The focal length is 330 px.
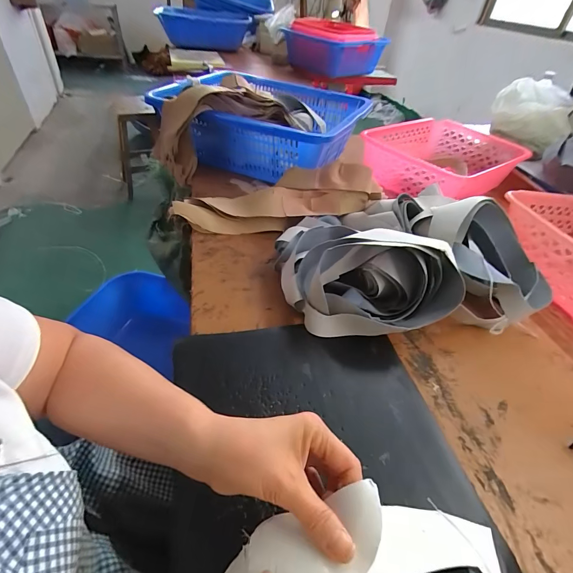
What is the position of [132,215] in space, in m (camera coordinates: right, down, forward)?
(-0.900, -0.413, 1.942)

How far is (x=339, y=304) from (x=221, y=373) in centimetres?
19.6

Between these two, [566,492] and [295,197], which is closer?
[566,492]

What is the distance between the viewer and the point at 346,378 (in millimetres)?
453

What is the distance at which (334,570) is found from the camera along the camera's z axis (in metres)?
0.214

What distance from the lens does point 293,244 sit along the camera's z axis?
0.594 meters

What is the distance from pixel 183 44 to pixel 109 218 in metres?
1.085

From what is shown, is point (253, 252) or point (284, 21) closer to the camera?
point (253, 252)

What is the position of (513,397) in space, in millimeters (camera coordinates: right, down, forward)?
(322, 157, 470)

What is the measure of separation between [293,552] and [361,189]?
61.2 centimetres

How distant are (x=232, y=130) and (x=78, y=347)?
1.975 feet

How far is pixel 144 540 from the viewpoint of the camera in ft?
1.301

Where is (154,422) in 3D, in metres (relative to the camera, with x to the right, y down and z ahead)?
(-0.111, 0.114, 0.277)

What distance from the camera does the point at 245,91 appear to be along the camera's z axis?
0.775 m

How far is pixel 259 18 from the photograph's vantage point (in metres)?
1.806

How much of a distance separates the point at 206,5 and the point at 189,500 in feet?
7.531

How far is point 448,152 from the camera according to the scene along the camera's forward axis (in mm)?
1084

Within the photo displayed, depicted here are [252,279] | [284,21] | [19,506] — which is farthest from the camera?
[284,21]

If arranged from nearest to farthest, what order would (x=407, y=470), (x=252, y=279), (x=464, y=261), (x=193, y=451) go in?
(x=193, y=451)
(x=407, y=470)
(x=464, y=261)
(x=252, y=279)

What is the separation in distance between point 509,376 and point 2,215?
215.4cm

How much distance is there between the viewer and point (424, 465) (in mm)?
379

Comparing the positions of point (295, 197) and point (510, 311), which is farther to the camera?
point (295, 197)

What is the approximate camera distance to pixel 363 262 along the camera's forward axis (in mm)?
539
